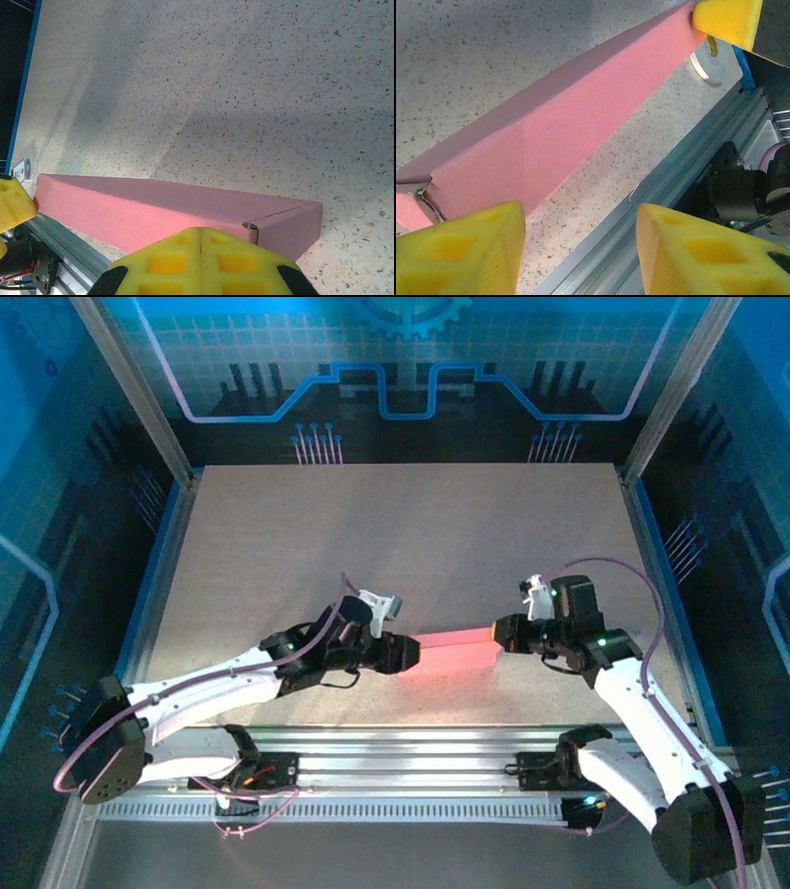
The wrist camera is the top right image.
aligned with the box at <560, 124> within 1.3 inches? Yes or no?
Yes.

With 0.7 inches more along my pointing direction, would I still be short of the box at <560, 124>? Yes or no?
Yes.

